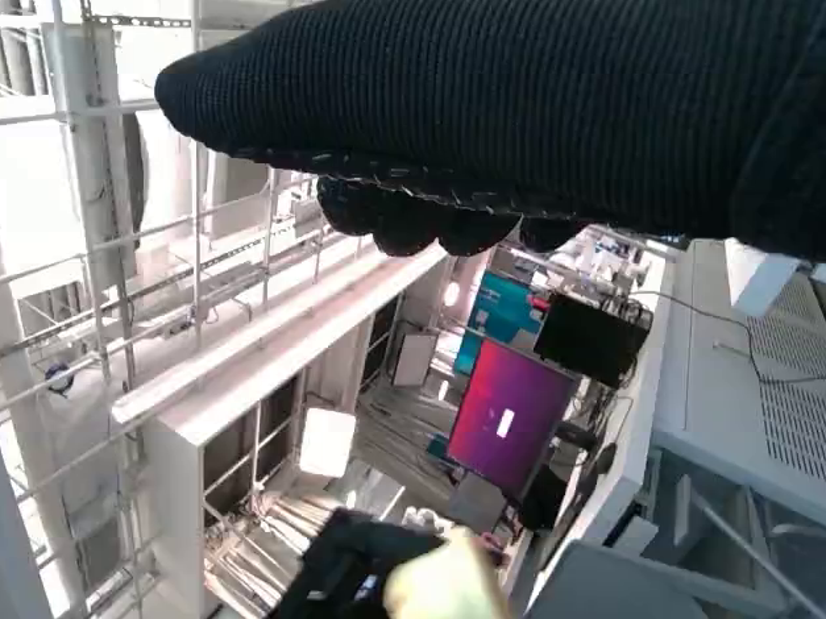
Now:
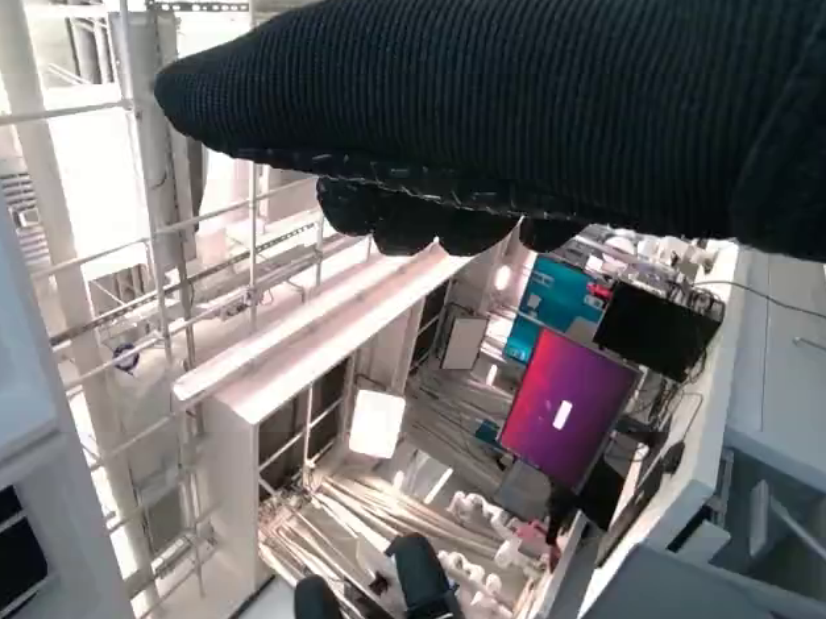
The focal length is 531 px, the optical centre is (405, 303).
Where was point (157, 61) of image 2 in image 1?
[95, 74]
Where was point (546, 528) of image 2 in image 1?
[496, 539]
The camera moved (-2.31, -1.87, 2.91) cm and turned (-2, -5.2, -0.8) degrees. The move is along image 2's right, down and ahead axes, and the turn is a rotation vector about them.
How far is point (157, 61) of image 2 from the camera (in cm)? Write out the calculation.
Same point in image 1: (95, 74)
Lens distortion: small
With the camera's turn undone = (95, 74) rotated by (2, 5.2, 0.8) degrees = (156, 59)
Disparity in y = 59 − 61 = -2 px, too small to triangulate
Depth by eye ≈ 206.9 cm
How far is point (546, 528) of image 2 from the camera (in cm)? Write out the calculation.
Same point in image 1: (496, 539)
Lens distortion: small
With the camera's turn undone = (496, 539) rotated by (2, 5.2, 0.8) degrees = (542, 523)
Disparity in y = 523 − 528 = -5 px, too small to triangulate
Depth by eye ≈ 344.2 cm
